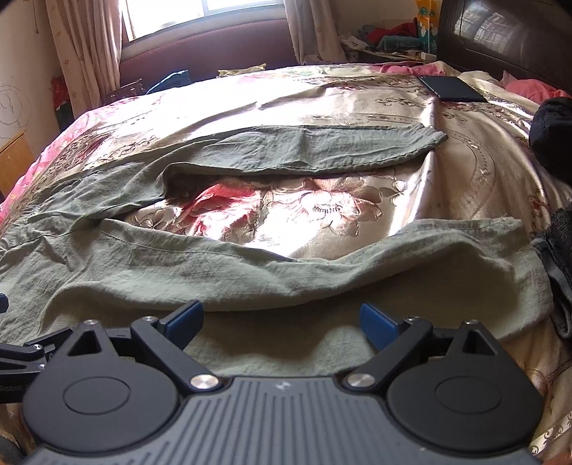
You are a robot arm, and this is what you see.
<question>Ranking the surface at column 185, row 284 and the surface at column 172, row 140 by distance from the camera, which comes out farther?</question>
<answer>The surface at column 172, row 140.</answer>
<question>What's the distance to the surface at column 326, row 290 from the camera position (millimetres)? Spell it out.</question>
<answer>One hundred sixty-seven millimetres.</answer>
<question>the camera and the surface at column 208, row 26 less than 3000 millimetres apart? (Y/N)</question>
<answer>Y.</answer>
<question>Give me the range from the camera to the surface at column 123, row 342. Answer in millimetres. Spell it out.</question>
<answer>Seventy millimetres.</answer>
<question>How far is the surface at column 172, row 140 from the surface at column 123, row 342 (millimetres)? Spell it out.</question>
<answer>Four hundred eighty-one millimetres.</answer>
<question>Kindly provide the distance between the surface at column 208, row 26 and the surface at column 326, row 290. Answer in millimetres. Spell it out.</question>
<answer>Two thousand two hundred ninety-one millimetres.</answer>
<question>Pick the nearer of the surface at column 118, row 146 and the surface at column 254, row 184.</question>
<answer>The surface at column 254, row 184.</answer>
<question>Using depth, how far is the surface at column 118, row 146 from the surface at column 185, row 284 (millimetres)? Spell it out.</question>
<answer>Five hundred seven millimetres.</answer>
